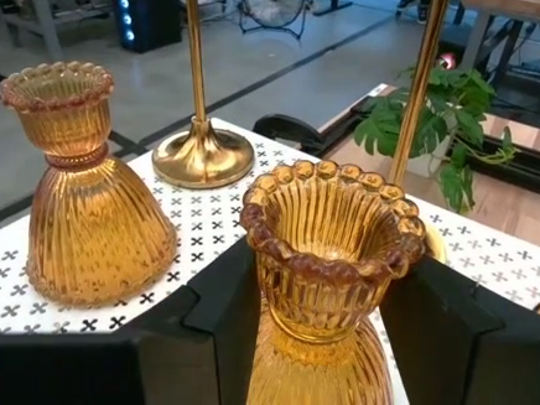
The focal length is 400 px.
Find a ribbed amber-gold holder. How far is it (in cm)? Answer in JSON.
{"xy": [100, 235], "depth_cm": 17.3}
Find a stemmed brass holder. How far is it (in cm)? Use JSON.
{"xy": [202, 157], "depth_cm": 25.9}
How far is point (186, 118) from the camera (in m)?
2.416
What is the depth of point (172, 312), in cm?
6.4
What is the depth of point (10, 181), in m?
1.868
